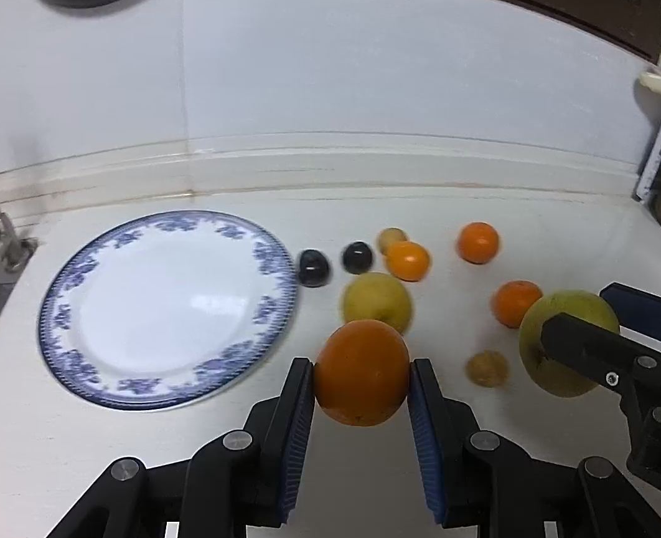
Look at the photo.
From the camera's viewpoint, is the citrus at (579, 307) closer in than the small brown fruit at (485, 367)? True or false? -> True.
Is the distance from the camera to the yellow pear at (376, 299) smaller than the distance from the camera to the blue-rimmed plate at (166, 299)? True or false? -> True.
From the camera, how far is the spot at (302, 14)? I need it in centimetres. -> Roughly 32.6 centimetres.
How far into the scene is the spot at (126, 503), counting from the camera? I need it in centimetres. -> Roughly 5.5 centimetres.
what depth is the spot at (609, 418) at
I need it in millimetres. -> Roughly 212 millimetres.
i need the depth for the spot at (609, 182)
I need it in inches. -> Roughly 19.9 inches.
